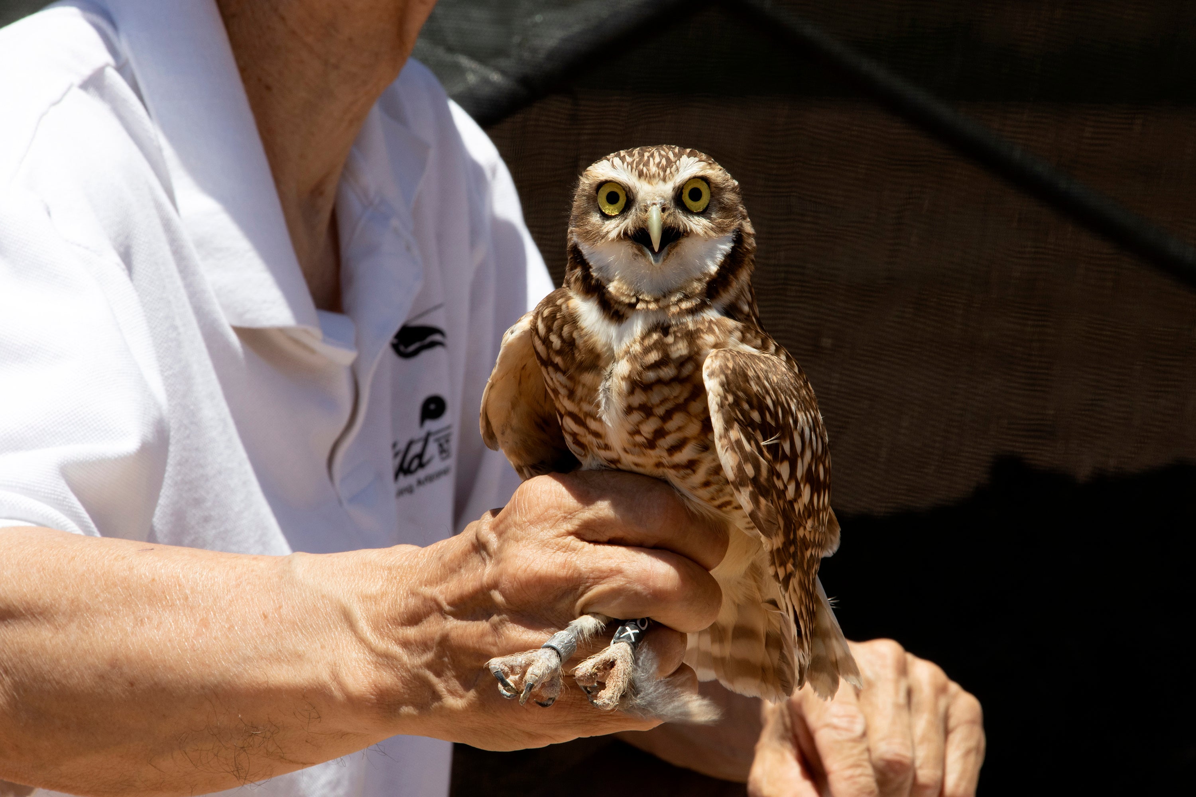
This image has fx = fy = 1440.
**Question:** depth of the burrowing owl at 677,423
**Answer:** around 51.3 cm

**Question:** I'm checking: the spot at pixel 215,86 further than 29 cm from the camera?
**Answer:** yep

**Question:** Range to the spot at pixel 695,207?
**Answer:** around 52.3 cm

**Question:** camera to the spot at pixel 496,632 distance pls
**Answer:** around 48.6 cm

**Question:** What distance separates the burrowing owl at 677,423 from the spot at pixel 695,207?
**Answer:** around 7.9 cm

